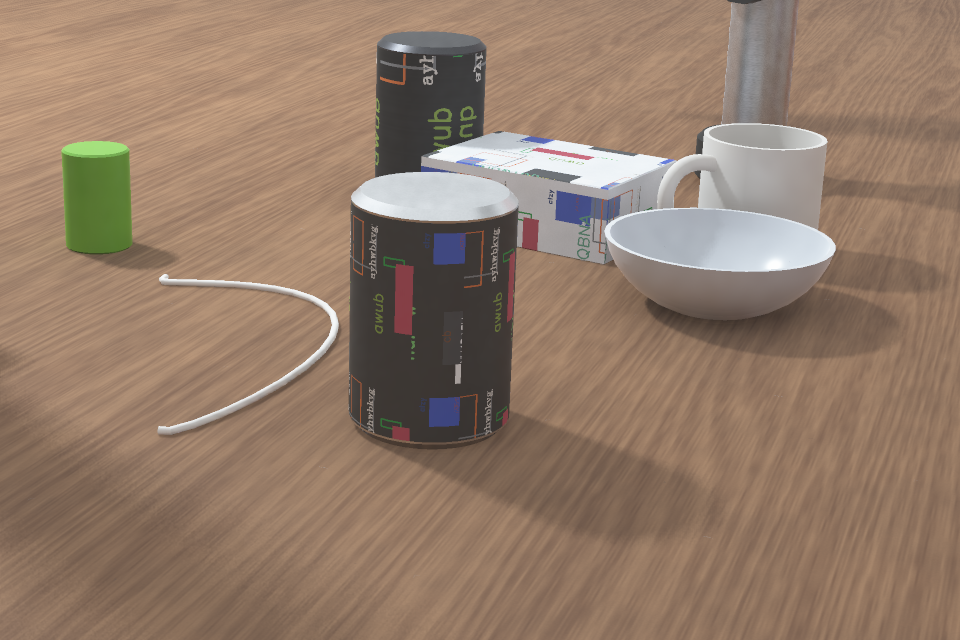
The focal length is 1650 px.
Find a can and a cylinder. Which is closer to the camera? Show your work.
Can: pixel (426, 96), depth ≈ 108.6 cm
Cylinder: pixel (97, 197), depth ≈ 97.8 cm
Compare the depths: 97.8 < 108.6
Answer: cylinder
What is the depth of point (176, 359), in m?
0.826
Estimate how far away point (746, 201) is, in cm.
99.3
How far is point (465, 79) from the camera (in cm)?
109.1
